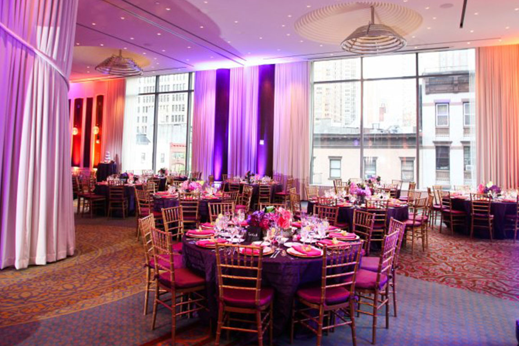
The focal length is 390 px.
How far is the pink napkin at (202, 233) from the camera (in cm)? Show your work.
Opposite edges: (186, 233), (214, 233)
Actual size ≈ 31.8 cm
Apparent size = 214 - 186 = 28 px
Distance from the camera = focal length × actual size / apparent size = 390 × 31.8 / 28 = 442.9 cm
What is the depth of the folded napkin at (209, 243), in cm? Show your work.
Opposite edges: (195, 243), (226, 243)
Actual size ≈ 31.3 cm
Apparent size = 226 - 195 = 31 px
Distance from the camera = focal length × actual size / apparent size = 390 × 31.3 / 31 = 393.8 cm
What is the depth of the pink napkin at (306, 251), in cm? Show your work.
Opposite edges: (292, 247), (322, 254)
Actual size ≈ 29.5 cm
Apparent size = √((322 - 292)² + (254 - 247)²) = 31 px
Distance from the camera = focal length × actual size / apparent size = 390 × 29.5 / 31 = 371.1 cm
